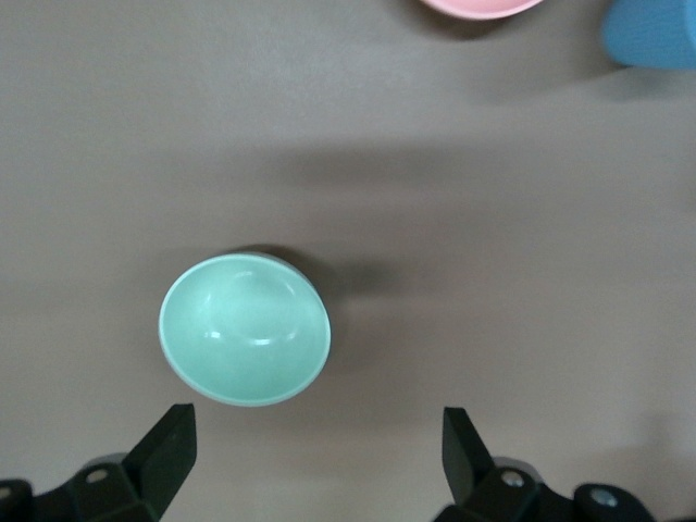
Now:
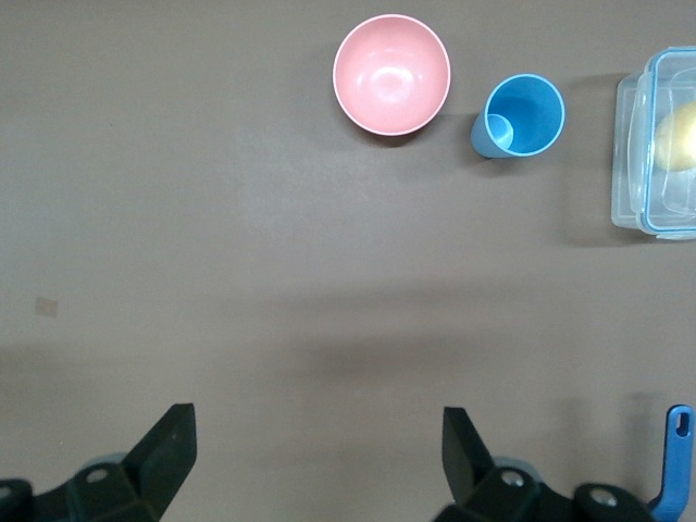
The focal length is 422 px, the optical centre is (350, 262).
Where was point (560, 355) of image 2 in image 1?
[661, 361]
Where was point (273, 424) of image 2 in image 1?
[266, 435]
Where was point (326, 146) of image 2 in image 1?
[351, 32]
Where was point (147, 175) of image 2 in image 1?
[39, 74]
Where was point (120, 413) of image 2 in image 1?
[57, 419]
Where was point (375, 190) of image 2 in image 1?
[429, 116]
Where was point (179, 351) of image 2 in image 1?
[130, 346]
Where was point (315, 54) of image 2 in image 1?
out of view
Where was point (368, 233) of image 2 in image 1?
[411, 185]
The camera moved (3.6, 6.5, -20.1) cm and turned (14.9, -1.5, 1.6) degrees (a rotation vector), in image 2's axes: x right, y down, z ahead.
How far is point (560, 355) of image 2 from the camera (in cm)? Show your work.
Same point in image 1: (661, 361)
Lens distortion: small
Corrected for the turn = (661, 361) rotated by (-14.9, 1.5, -1.6) degrees = (716, 481)
Shift in x = 716 - 560 = 156 px
Pixels from centre = 716 - 350 = 366 px
Depth = (focal length * move right - pixels from centre * move ahead) / shift = (422 * 3.6 - 366 * (-20.1)) / 156 = (1519.2 - (-7356.6)) / 156 = 8875.8 / 156 = 56.9 cm
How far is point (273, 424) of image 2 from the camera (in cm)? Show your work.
Same point in image 1: (266, 435)
Lens distortion: small
Corrected for the turn = (266, 435) rotated by (-14.9, 1.5, -1.6) degrees = (272, 583)
Shift in y = 583 - 424 = 159 px
Pixels from centre = 583 - 262 = 321 px
Depth = (focal length * move down - pixels from centre * move ahead) / shift = (422 * 6.5 - 321 * (-20.1)) / 159 = (2743 - (-6452.1)) / 159 = 9195.1 / 159 = 57.8 cm
